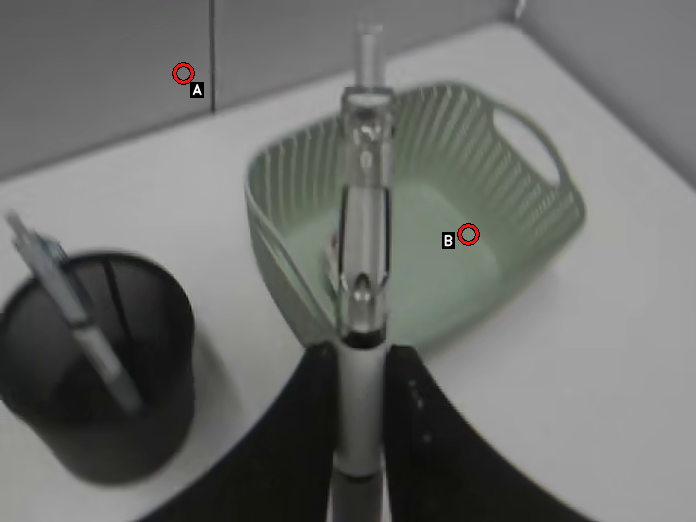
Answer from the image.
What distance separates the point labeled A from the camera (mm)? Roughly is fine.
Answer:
430
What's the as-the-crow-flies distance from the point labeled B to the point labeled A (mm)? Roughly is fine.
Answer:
259
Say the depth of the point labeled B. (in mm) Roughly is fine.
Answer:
411
